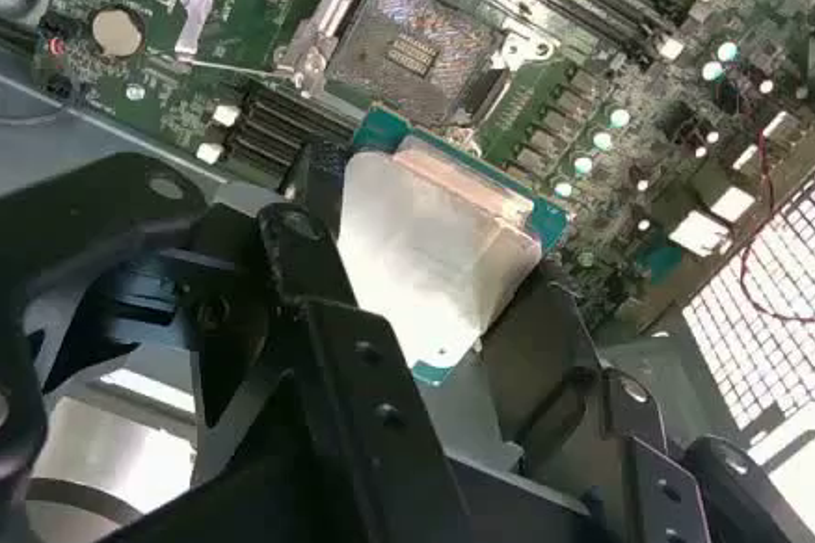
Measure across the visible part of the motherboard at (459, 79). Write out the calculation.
Actual size ≈ 33.3 cm
Endpoints: (38, 79), (808, 79)
Apparent size = 808 - 38 = 770 px
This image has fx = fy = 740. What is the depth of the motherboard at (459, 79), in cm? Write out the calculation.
Distance = focal length · actual size / apparent size = 740 · 33.3 / 770 = 32.0 cm
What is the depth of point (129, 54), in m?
0.32
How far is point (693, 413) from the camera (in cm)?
30.0
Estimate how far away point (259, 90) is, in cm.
32.3
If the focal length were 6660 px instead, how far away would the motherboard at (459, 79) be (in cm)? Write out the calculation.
Distance = focal length · actual size / apparent size = 6660 · 33.3 / 770 = 288.0 cm
